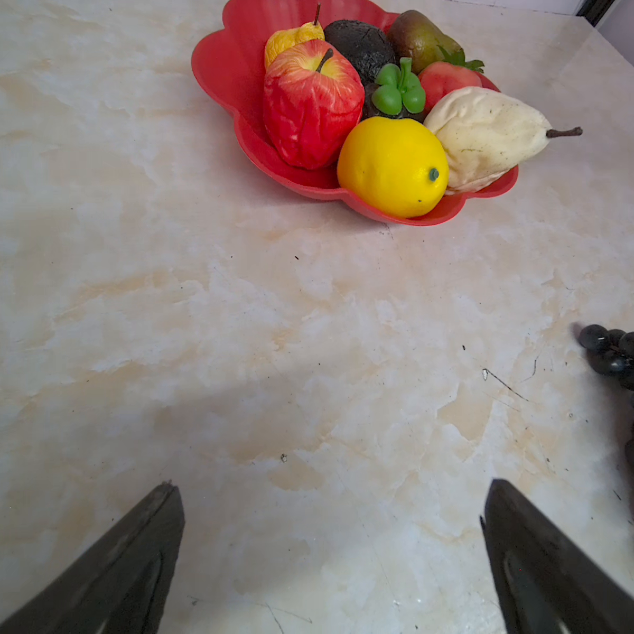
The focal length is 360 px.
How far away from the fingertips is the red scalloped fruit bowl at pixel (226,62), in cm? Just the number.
27.9

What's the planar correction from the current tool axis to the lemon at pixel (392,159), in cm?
3.9 to the right, 6.4 up

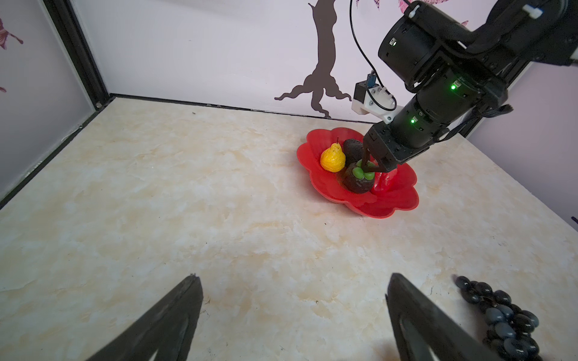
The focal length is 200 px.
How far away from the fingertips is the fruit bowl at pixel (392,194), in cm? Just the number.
38.0

